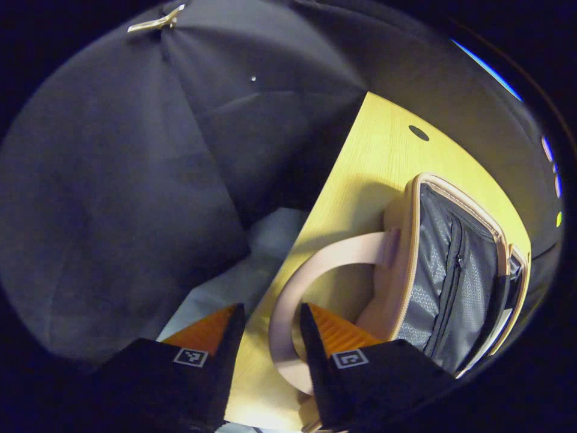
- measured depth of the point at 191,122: 277 millimetres
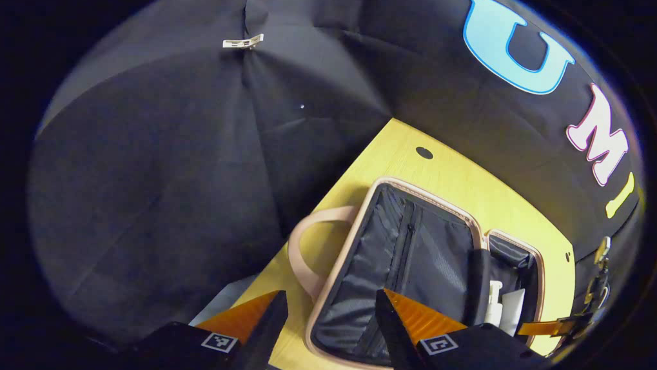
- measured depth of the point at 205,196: 493 millimetres
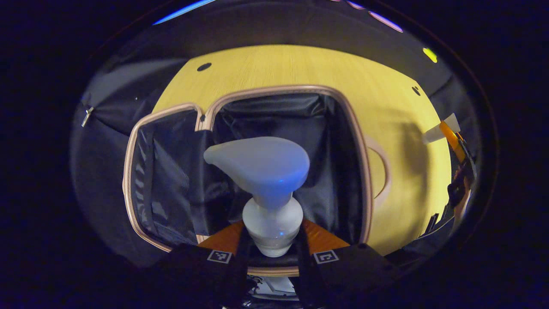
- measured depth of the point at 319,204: 210 millimetres
